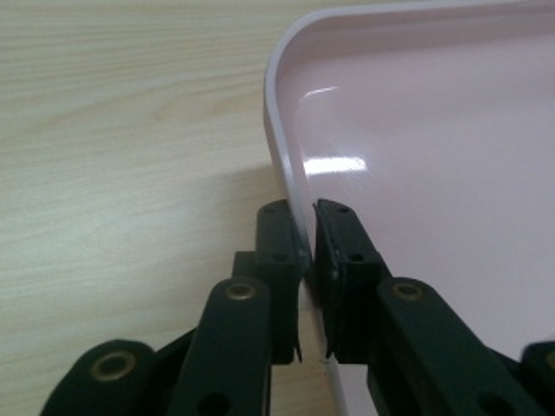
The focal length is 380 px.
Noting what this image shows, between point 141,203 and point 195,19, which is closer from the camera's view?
point 141,203

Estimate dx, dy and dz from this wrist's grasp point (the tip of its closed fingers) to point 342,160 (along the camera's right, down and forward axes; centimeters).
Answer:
(2.3, -2.9, 5.8)

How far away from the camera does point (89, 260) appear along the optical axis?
0.201m

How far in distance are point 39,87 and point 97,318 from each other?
0.433ft

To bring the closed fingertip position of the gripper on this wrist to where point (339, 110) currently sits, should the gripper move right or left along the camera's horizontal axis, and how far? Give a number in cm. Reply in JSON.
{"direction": "right", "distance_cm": 2.2}

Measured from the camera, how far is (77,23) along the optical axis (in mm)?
215

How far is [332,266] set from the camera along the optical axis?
0.082 m

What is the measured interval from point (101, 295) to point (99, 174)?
0.219ft

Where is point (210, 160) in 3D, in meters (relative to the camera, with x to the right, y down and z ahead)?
(-0.040, -0.028, 0.223)

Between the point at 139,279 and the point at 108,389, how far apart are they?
0.163 meters

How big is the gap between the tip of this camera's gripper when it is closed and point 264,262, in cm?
3.6

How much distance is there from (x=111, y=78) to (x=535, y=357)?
9.04 inches

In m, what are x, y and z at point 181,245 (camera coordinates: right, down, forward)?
(-0.055, 0.021, 0.213)

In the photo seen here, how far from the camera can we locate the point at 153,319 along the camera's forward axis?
8.07 inches

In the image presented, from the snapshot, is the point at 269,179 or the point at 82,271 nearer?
the point at 82,271

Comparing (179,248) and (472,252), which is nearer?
(472,252)

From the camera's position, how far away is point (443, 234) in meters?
0.177

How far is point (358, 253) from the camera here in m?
0.082

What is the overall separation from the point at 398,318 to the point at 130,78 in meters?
0.209

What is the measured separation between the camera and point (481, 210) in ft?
0.597

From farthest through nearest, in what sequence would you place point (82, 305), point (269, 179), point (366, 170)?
point (269, 179) → point (82, 305) → point (366, 170)

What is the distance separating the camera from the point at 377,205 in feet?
0.567

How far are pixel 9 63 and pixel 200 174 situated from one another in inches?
4.77

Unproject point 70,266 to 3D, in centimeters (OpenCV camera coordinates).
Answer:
(-11.1, 3.1, 19.8)

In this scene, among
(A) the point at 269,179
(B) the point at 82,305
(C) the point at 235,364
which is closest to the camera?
(C) the point at 235,364

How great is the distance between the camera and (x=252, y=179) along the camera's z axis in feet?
0.746

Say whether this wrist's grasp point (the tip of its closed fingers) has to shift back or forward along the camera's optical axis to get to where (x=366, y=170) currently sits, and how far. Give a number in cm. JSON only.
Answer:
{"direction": "forward", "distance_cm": 6.0}
